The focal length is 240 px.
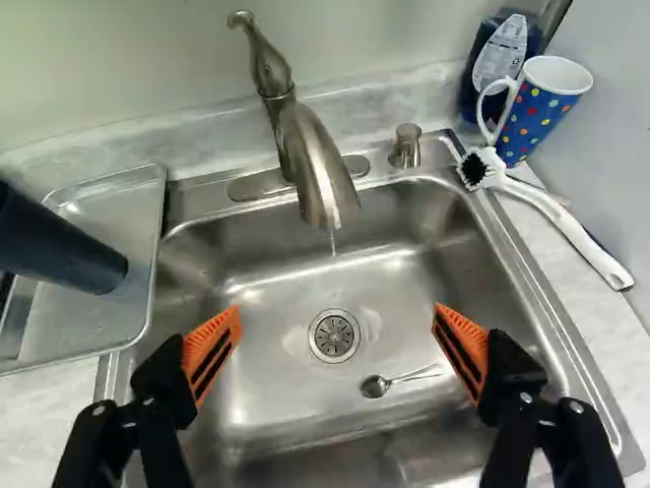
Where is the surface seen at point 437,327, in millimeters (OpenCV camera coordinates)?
(74, 53, 174)

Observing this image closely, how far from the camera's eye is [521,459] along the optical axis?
0.267 ft

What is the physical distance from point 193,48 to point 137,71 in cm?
9.0

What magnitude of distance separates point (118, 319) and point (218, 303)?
20.8 centimetres

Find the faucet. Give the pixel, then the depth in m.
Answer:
(315, 168), 0.189 m

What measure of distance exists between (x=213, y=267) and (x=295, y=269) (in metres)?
0.172

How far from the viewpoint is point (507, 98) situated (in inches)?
15.07

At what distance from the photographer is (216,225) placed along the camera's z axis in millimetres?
432

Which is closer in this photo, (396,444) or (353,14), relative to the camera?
(353,14)

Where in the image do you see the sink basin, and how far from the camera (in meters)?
[295,285], 0.567 meters

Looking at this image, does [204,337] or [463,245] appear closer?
[204,337]

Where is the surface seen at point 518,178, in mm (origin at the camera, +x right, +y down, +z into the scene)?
(318, -130, 415)

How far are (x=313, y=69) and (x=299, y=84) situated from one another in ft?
0.107

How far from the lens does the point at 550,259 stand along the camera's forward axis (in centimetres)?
34.8

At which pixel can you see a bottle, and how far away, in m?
(498, 61), 0.348 m

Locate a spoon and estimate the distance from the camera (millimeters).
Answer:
(376, 386), 474 millimeters

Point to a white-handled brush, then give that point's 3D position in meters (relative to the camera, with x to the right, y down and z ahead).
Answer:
[554, 219], at (0.334, -0.052, 0.364)

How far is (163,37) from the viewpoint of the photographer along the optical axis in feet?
1.023

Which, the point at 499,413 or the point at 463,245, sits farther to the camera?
the point at 463,245

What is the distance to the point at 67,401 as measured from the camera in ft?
0.996

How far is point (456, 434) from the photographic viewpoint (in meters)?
0.373

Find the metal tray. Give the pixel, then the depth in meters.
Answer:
[86,315], 0.345 meters

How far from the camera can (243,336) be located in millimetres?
531
